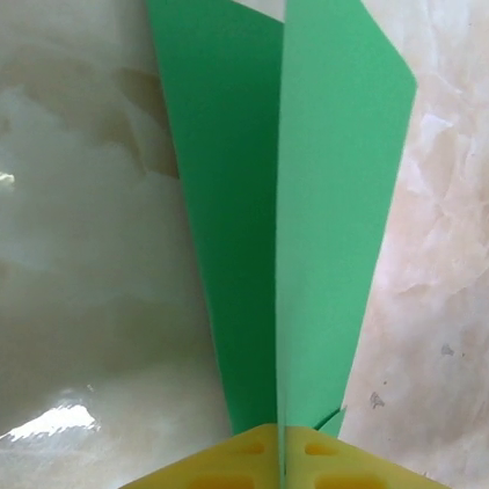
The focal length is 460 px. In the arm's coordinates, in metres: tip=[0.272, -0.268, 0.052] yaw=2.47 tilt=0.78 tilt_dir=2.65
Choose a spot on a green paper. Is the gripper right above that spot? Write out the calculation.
Green paper: at (218, 49)
Where the gripper would land: (184, 378)
Gap right in the image ≈ 0.013 m
Gap up in the image ≈ 0.079 m
Image right, in the arm's axes = (cos(yaw), sin(yaw)) = (cos(2.47), sin(2.47)) = (-0.783, 0.622)
Image up, in the arm's axes = (-sin(yaw), cos(yaw)) = (-0.622, -0.783)
Move = gap right × image right + gap up × image up = 0.013 × (-0.783, 0.622) + 0.079 × (-0.622, -0.783) = (-0.059, -0.054) m
New position = tip + move = (0.272, -0.268) + (-0.059, -0.054) = (0.213, -0.322) m
Length of the move = √((-0.059)² + (-0.054)²) = 0.080 m
Lined up (within 0.02 m)? 0.080 ≥ 0.02, so no
